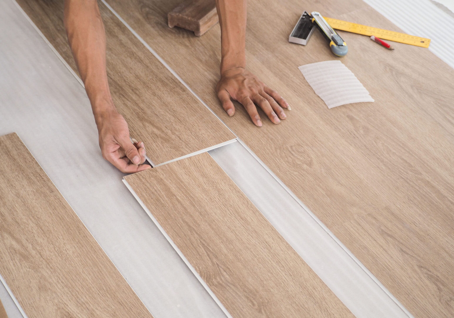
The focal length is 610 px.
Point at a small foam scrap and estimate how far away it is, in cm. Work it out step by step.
Pixel: (335, 83)
Endpoints: (299, 66), (373, 101)
Size in pixels = sqrt((373 - 299)**2 + (101 - 66)**2) = 82 px
Physical size ~ 18.5 cm
Depth = focal length * physical size / size in pixels = 610 * 18.5 / 82 = 137.6 cm
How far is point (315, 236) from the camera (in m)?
1.125
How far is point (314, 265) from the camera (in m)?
1.087
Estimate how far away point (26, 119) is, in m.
1.228
